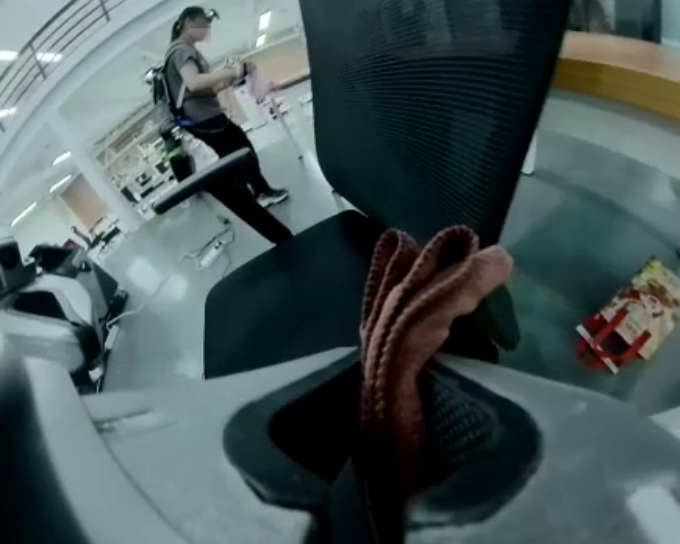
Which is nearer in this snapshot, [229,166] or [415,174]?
[415,174]

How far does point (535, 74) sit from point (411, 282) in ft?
0.405

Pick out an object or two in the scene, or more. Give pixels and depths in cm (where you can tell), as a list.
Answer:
- black office chair [433,35]: 10.9 cm
- packet [633,311]
- folded reddish cloth [415,291]: 9.2 cm

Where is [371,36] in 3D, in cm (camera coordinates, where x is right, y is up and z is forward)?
(2.0, 23.5, 16.8)

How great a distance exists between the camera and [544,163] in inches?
37.20

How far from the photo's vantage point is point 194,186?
44.5 cm

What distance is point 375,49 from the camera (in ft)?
0.564

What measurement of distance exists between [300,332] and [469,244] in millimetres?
375

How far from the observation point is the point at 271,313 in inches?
18.64

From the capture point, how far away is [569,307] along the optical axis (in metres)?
0.560

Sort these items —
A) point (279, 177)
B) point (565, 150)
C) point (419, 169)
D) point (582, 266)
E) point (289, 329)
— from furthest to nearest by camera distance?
point (279, 177) > point (565, 150) > point (582, 266) > point (289, 329) > point (419, 169)

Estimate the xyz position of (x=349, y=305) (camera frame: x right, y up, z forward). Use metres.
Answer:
(0.016, -0.059, 0.418)

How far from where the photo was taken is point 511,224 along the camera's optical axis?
32.99 inches

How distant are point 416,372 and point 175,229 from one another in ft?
9.724

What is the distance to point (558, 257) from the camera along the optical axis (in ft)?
2.169

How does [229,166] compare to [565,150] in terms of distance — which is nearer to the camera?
[229,166]

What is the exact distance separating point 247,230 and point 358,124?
1.595 metres

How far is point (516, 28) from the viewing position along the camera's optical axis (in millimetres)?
60
